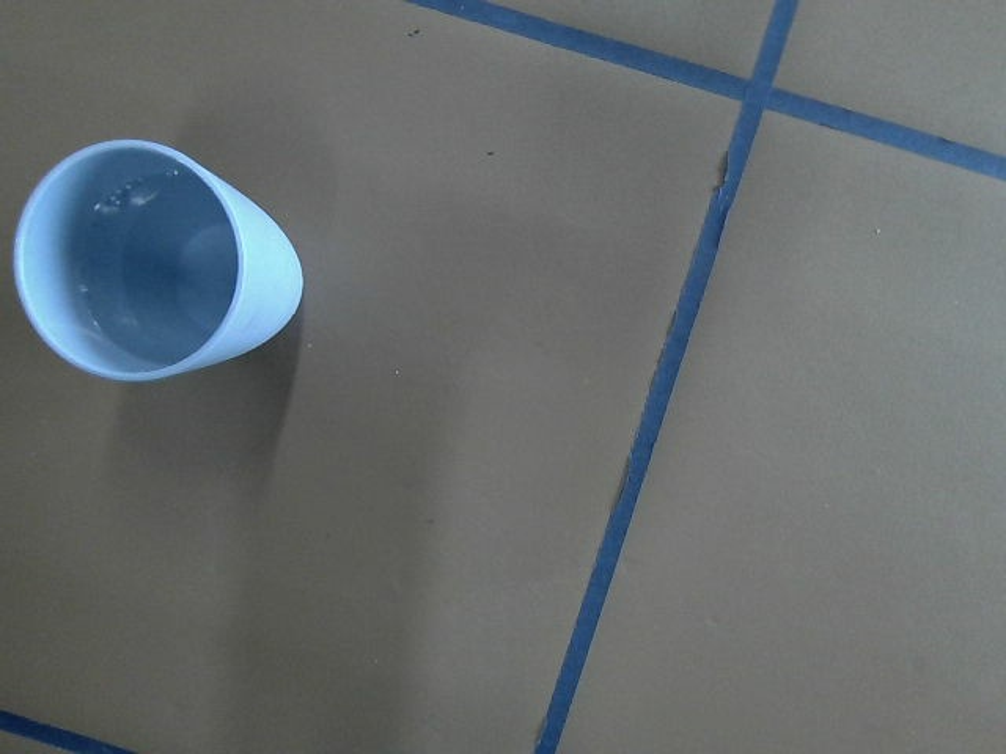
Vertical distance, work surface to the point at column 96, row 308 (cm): 7.0
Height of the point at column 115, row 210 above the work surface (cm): 6.7
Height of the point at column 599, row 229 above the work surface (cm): 0.0
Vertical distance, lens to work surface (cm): 34.2
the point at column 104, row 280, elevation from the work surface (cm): 5.9
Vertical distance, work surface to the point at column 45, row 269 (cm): 9.3
